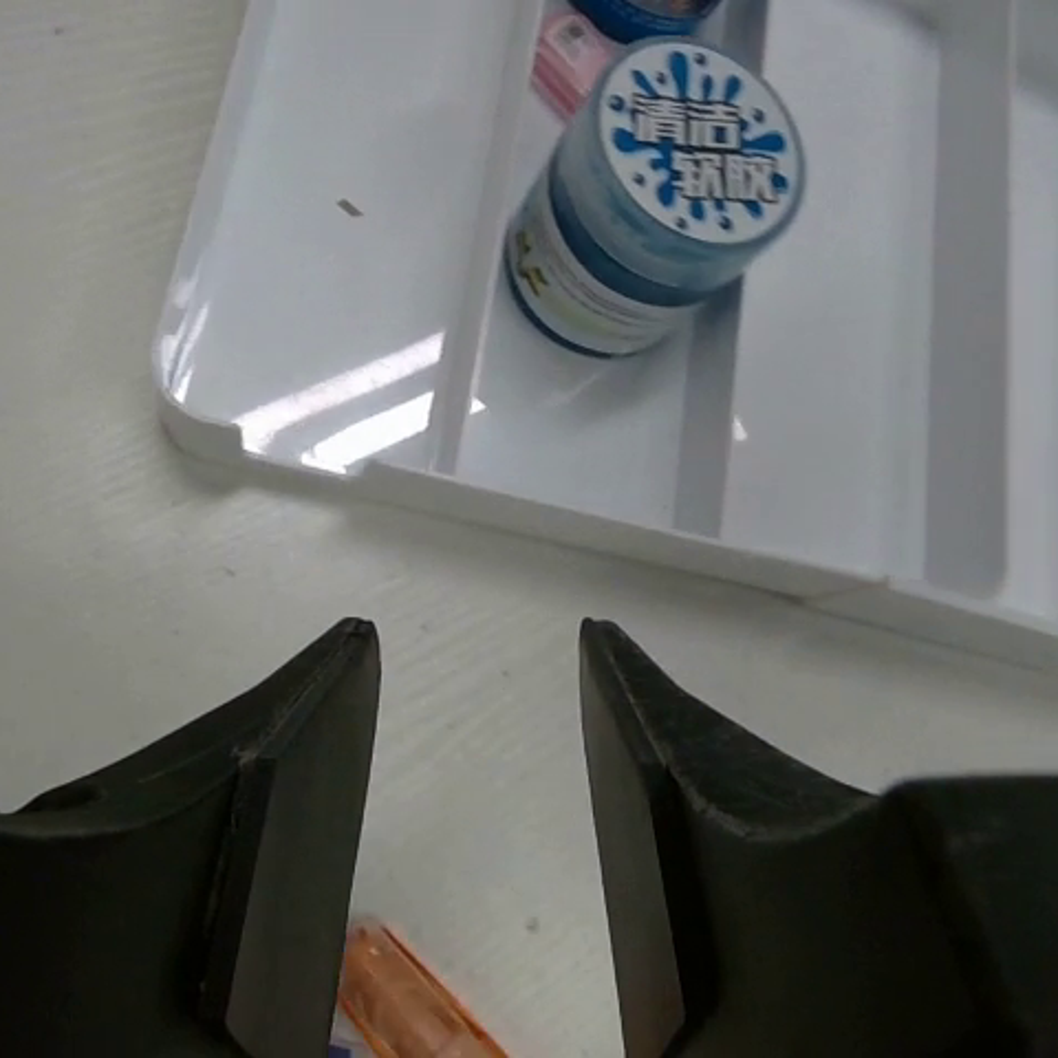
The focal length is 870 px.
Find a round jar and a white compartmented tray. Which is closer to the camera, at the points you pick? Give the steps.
Round jar: at (673, 177), depth ≈ 22.1 cm
White compartmented tray: at (929, 435), depth ≈ 32.4 cm
Compare the depths: 22.1 < 32.4
Closer: round jar
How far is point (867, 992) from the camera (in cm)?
3.9
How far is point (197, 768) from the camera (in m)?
0.083
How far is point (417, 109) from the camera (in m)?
0.282
